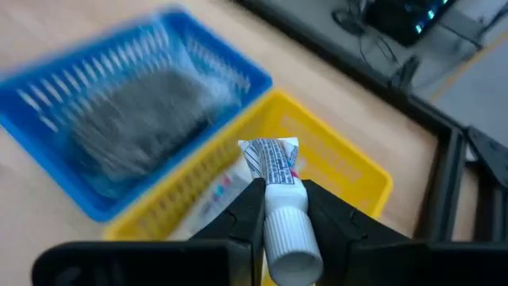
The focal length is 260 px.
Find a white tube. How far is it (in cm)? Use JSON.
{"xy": [294, 255], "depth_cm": 6.9}
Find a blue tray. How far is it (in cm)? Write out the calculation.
Position in the image: (44, 92)
Edges: (40, 164), (204, 28)
Span in the image = √((204 − 40)² + (164 − 28)²) = 213 px
Actual span ≈ 15.0 cm
Distance from the camera = focal length × actual span / span in the image = 260 × 15.0 / 213 = 18.3 cm
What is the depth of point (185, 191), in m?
0.161
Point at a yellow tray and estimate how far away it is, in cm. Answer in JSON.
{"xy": [336, 165], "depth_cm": 20.5}
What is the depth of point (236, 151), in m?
0.192
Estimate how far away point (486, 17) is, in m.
2.553
